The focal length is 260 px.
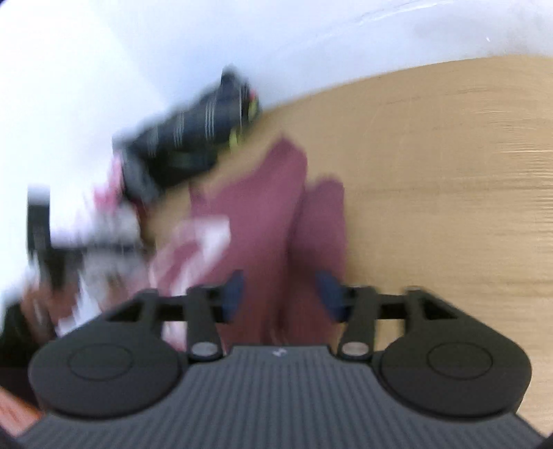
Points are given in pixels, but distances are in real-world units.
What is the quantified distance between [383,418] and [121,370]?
61 millimetres

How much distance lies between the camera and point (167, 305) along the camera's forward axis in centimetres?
8.5

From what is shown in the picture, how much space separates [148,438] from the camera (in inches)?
1.25

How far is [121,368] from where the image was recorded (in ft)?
0.159

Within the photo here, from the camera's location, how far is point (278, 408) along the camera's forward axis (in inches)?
1.73

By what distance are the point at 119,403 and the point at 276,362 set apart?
0.039m

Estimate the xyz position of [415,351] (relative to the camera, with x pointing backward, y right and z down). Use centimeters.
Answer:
(-5.6, 3.5, 2.9)

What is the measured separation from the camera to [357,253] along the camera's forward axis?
10.43 inches

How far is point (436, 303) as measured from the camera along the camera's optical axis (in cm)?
8.1

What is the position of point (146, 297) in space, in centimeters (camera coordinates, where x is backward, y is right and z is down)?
(-8.6, -5.1, 2.2)

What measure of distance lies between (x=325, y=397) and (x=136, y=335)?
2.09 inches

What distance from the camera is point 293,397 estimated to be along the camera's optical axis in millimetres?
47

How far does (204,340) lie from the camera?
0.065 m

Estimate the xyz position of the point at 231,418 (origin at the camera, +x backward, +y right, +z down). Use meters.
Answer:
(-0.041, -0.010, 0.036)

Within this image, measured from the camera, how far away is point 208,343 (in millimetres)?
64

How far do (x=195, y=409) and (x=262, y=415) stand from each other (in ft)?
0.045
